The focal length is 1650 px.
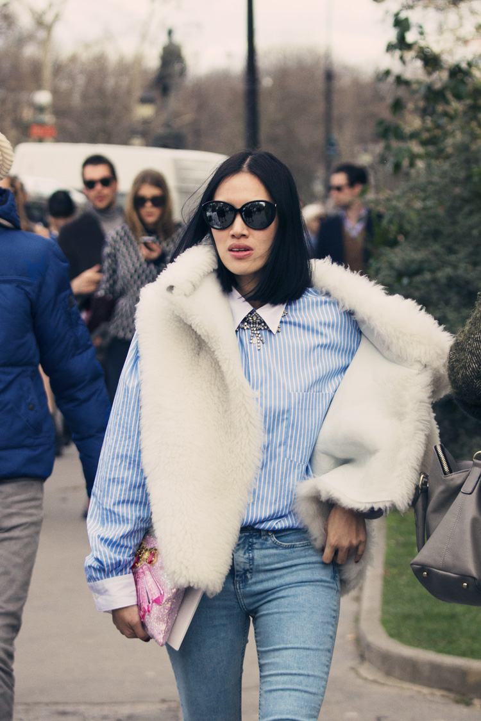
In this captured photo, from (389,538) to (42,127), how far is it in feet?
111

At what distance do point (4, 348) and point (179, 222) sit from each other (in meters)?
6.33

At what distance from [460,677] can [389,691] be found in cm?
32

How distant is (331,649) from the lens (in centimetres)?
402

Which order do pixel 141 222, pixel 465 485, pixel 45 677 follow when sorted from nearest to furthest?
1. pixel 465 485
2. pixel 45 677
3. pixel 141 222

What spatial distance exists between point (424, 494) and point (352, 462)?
8.2 inches

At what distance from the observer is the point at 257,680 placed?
23.8ft

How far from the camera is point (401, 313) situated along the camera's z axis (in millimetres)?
4216

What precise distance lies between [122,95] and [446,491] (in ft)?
253

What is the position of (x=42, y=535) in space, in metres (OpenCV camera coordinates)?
(-1.36, 1.20, 11.33)

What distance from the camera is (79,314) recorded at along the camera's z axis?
5.53 meters

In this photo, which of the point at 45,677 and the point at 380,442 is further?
the point at 45,677

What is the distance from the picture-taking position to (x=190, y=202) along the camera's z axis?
487 centimetres

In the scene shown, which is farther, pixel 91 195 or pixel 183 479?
pixel 91 195

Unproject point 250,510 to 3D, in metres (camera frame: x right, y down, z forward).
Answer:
(0.02, 0.36, 4.01)

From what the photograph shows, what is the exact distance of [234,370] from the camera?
4024 mm

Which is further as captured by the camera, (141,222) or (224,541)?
(141,222)

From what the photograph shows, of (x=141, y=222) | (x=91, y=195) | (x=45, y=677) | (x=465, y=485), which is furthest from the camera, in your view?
(x=91, y=195)

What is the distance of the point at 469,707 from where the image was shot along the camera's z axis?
22.0ft

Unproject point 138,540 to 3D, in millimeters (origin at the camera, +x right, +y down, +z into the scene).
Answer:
(-253, 448, 4110)

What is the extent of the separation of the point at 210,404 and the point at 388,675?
3529 millimetres

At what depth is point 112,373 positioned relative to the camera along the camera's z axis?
10201 mm

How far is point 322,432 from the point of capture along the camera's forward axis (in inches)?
162
